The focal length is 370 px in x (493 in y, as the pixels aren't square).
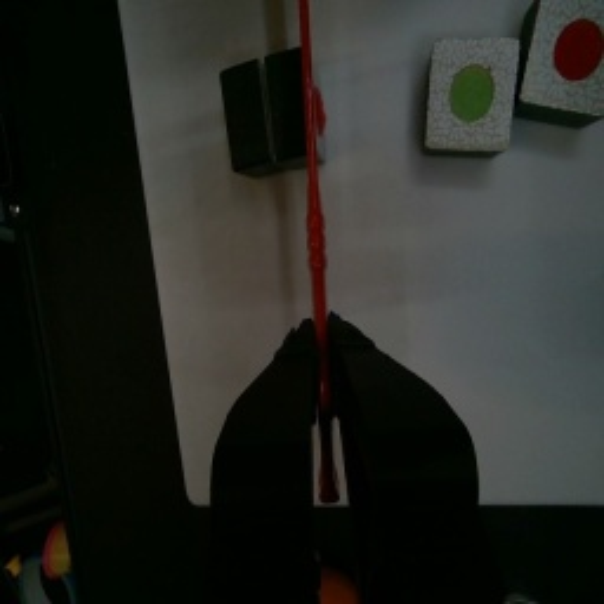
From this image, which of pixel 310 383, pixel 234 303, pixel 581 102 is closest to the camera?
pixel 310 383

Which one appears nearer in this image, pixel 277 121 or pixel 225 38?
pixel 277 121

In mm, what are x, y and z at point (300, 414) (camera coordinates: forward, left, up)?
(83, 1, -19)

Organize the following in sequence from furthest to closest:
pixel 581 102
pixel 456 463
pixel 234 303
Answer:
pixel 234 303, pixel 581 102, pixel 456 463

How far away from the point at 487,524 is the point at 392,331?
0.100 m

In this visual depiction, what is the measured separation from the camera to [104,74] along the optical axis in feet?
0.710

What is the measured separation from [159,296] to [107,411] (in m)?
0.075

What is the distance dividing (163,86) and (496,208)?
18.9 cm

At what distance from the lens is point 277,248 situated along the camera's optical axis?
0.211 meters

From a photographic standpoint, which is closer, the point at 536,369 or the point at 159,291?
the point at 536,369

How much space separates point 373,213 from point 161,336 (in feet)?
0.466

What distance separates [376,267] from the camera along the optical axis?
20.2cm

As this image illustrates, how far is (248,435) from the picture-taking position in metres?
0.077

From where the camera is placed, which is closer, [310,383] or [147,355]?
[310,383]

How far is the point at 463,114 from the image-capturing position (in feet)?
0.526

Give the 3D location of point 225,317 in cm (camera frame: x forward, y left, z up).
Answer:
(22.3, 4.8, -0.7)

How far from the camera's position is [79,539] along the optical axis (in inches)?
10.59

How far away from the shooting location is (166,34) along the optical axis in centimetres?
20.6

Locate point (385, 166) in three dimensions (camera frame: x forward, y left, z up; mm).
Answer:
(194, -43, 54)

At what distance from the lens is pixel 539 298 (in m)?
0.188

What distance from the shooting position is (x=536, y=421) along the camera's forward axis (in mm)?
196

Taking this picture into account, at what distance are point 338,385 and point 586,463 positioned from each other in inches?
6.76

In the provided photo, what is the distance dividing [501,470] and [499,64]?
6.13 inches
